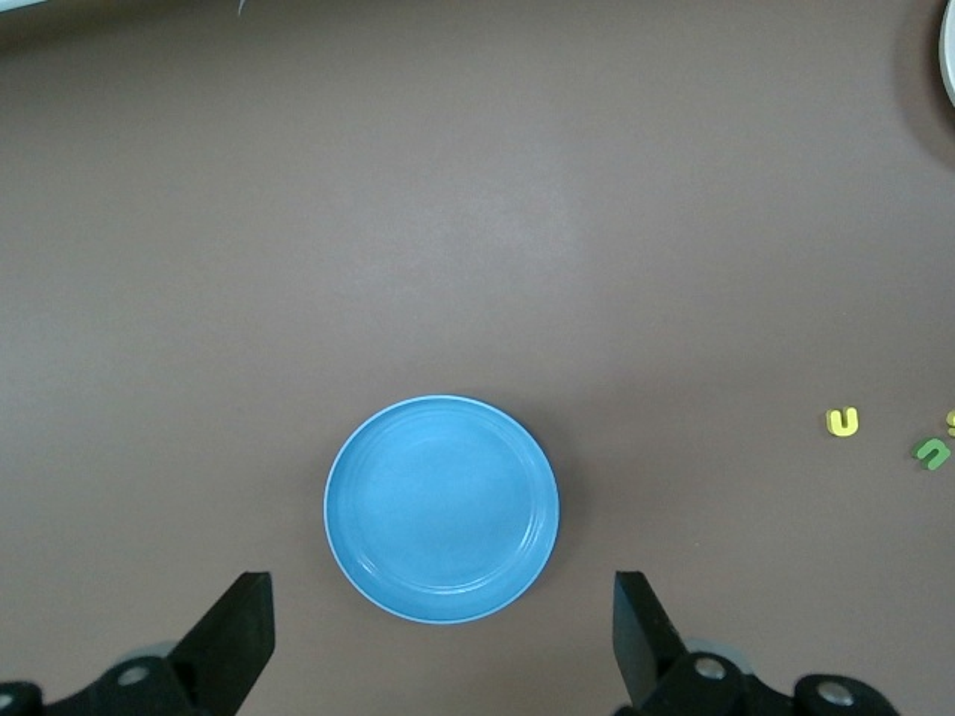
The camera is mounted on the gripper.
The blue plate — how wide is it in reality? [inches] 7.8
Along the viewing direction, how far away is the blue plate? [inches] 19.9
